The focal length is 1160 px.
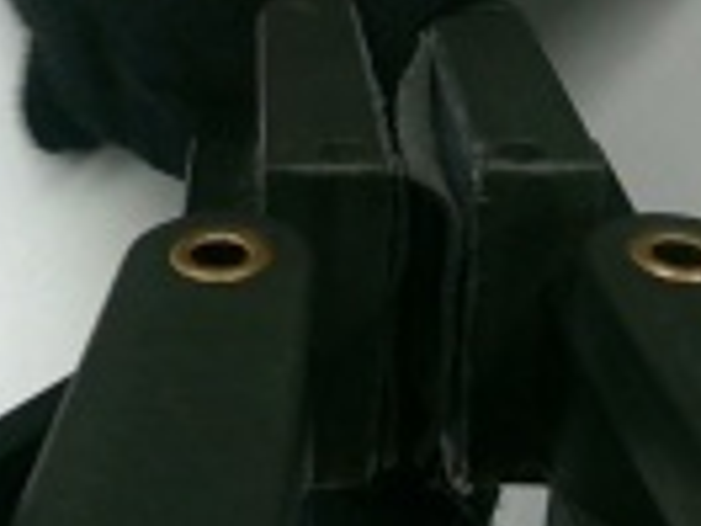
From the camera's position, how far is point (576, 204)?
3.31 inches

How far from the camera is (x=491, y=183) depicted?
0.083m

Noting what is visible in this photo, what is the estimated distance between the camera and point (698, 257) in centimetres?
7.8

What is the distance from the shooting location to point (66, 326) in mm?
173

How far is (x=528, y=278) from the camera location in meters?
0.085
